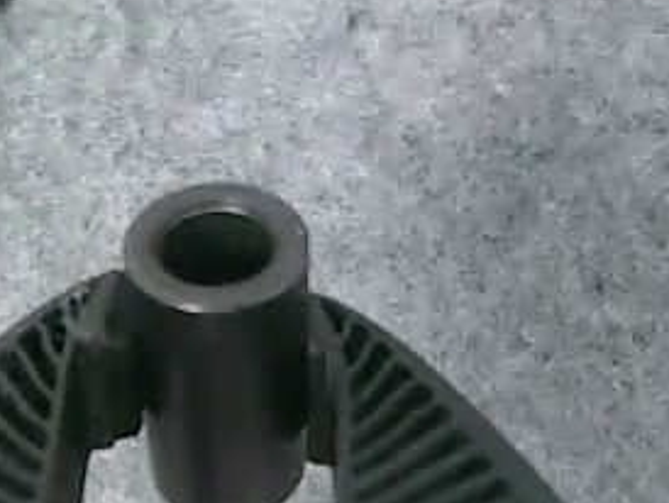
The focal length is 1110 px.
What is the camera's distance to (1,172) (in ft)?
0.832

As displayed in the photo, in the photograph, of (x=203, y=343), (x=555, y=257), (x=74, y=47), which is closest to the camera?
(x=203, y=343)

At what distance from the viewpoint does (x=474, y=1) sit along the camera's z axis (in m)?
0.254

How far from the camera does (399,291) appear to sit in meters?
0.238

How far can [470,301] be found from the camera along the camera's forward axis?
0.775 ft

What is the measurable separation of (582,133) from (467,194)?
28mm

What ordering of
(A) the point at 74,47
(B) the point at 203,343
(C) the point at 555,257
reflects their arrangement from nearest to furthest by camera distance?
(B) the point at 203,343
(C) the point at 555,257
(A) the point at 74,47

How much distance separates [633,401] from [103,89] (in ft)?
0.440

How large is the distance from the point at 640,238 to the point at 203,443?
5.45 inches

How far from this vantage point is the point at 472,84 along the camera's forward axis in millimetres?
249

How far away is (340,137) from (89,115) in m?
0.060

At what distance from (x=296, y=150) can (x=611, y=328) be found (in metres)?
0.076

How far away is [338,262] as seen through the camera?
241mm

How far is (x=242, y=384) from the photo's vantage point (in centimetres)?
11.8

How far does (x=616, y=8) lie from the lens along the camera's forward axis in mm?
251

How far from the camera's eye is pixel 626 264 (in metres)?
0.235

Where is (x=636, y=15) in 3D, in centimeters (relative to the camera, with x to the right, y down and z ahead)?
(6.7, -5.3, 25.0)

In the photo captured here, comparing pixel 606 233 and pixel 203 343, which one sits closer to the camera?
pixel 203 343

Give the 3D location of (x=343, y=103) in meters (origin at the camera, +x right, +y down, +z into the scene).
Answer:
(0.002, -0.033, 0.251)

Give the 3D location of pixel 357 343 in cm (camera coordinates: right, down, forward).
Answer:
(0.2, 1.0, 12.4)

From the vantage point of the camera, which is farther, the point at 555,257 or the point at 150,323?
the point at 555,257

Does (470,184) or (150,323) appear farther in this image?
(470,184)
